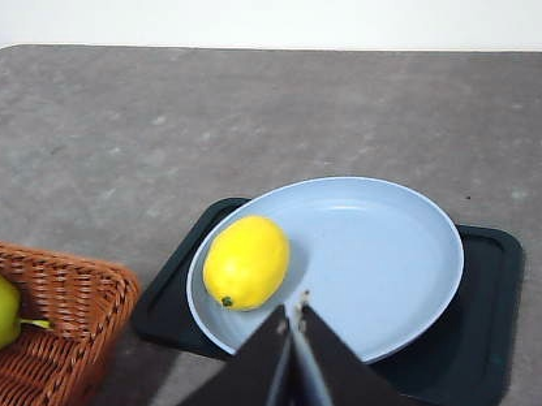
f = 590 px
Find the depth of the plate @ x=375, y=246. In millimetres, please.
About 447 mm from the camera.
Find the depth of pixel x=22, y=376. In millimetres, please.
About 412 mm from the camera.
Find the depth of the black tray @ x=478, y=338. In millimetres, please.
About 373 mm from the camera.
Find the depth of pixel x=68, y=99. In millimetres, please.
About 793 mm from the camera.
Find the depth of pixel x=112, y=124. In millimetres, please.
About 713 mm from the camera.
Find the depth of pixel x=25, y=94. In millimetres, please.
About 832 mm from the camera.
